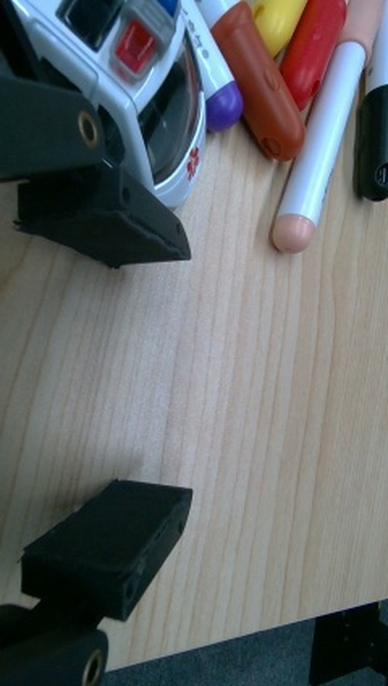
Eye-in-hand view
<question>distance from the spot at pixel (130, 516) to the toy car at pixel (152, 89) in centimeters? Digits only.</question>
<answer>9.6</answer>
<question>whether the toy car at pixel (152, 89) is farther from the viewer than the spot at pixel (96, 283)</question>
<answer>no</answer>
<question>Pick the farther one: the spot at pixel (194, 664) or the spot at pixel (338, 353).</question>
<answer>spot at pixel (194, 664)</answer>
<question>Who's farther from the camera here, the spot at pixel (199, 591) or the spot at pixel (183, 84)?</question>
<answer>spot at pixel (199, 591)</answer>
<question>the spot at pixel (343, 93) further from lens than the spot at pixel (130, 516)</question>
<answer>yes</answer>
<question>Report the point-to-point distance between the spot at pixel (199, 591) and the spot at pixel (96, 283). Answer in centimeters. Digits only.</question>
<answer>11.0</answer>
